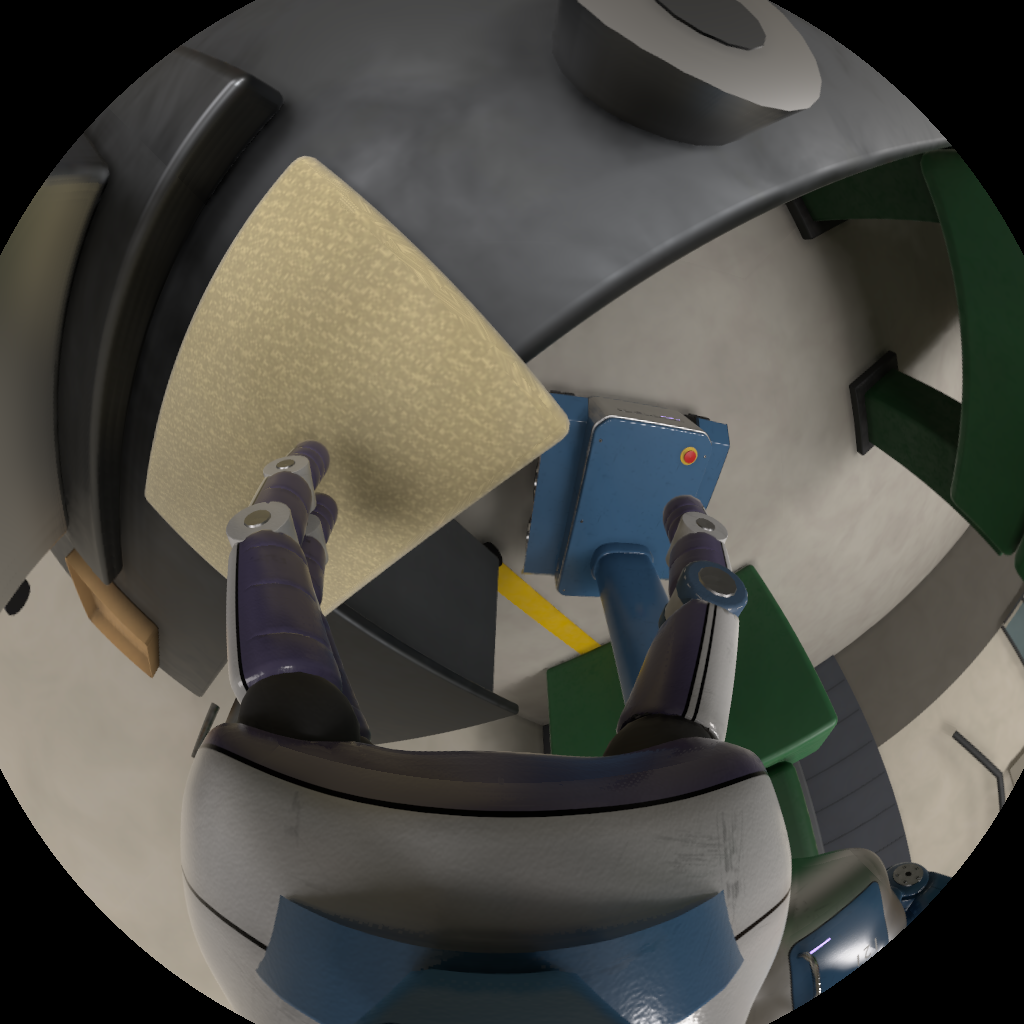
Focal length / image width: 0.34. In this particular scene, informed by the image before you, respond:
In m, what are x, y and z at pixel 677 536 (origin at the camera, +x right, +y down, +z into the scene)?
(0.058, 0.009, 0.111)

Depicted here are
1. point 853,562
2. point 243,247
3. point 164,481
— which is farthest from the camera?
point 853,562

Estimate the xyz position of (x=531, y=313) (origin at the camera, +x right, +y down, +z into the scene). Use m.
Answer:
(0.008, -0.081, 0.124)

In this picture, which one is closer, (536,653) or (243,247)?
(243,247)

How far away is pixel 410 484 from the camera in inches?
6.02

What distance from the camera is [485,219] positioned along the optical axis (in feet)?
0.332

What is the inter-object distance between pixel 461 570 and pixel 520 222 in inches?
34.67

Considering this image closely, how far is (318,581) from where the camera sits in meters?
0.091

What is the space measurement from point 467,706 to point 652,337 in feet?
3.477

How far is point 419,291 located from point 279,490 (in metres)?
0.085

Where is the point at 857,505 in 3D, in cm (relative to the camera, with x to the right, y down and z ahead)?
(177.7, -3.3, 113.9)

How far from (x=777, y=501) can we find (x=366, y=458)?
1.529 meters

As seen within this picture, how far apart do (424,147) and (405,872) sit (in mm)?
189

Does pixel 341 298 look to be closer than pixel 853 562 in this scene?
Yes

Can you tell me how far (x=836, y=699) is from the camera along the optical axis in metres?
1.796

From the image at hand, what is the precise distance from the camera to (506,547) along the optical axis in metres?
1.259

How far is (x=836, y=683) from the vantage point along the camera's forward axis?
6.201 feet

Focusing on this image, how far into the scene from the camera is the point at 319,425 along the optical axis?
13.5 centimetres

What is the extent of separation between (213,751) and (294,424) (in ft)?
0.486

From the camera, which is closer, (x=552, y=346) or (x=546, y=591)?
(x=552, y=346)

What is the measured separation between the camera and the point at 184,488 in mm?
152

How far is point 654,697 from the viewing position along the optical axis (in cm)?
5.3

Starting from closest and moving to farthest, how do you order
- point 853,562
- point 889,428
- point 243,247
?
point 243,247 → point 889,428 → point 853,562
